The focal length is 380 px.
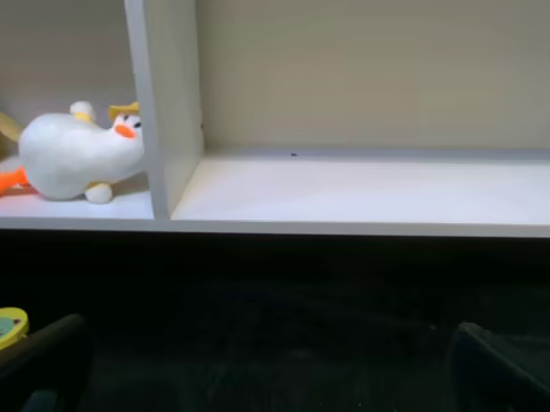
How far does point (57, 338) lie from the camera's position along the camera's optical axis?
8.0 cm

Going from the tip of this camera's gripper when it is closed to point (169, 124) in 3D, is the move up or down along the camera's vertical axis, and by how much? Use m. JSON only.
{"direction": "up", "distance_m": 0.098}

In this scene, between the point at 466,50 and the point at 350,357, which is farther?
the point at 466,50

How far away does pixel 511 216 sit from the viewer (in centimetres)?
32.7

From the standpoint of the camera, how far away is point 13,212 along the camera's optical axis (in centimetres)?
31.0

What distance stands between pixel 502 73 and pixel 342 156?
209mm

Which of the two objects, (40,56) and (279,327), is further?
(40,56)

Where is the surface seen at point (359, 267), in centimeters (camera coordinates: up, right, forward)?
(-6.2, 8.4, 37.7)

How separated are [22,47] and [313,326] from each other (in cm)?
41.4

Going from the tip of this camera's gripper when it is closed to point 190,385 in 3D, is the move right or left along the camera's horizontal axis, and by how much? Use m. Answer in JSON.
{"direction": "left", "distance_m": 0.059}

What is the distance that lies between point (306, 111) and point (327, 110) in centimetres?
2.5

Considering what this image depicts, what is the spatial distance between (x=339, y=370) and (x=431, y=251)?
162 mm

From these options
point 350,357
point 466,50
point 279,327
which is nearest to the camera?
point 350,357

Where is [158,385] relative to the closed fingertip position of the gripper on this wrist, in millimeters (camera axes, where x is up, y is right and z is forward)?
(-97, -83, 167)

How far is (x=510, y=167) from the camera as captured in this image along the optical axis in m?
0.429

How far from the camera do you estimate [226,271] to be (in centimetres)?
37.4

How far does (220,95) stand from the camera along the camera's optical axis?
44.5cm

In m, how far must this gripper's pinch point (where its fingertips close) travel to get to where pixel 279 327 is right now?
0.226

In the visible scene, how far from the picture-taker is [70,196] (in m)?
0.321

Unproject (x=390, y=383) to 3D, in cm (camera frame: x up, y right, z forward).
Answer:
(-12.9, 8.3, 26.9)

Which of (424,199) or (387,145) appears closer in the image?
(424,199)

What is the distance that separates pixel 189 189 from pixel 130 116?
0.286 ft

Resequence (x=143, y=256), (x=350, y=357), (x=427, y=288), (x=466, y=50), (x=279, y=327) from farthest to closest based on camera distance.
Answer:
(x=466, y=50), (x=143, y=256), (x=427, y=288), (x=279, y=327), (x=350, y=357)

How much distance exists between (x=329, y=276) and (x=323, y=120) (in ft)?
0.648

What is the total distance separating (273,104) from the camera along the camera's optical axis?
45.2cm

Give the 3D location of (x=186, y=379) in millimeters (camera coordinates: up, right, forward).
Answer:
(-126, -65, 270)

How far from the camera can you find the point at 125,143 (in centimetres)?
30.3
